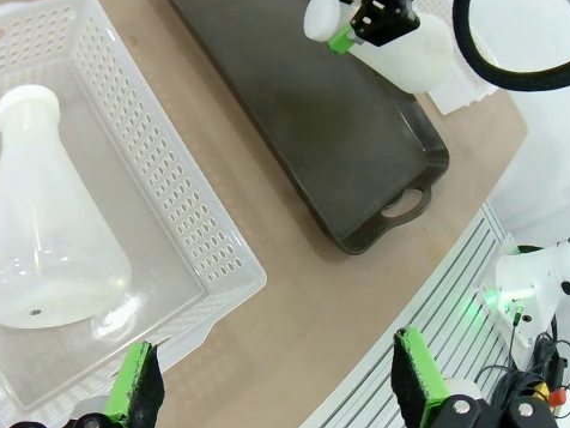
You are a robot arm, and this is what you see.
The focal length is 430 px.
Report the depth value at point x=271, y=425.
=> about 14.0 inches
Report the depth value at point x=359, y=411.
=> about 22.7 inches
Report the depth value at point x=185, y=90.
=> about 16.5 inches
